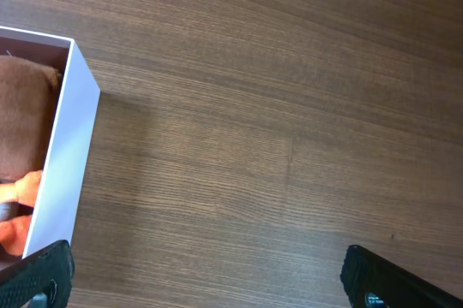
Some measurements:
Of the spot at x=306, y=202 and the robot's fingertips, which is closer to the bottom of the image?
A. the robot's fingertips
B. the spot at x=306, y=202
A.
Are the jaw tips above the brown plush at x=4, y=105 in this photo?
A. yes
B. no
B.
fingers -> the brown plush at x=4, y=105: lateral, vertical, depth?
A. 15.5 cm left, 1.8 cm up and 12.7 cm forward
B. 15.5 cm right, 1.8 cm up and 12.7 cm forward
A.
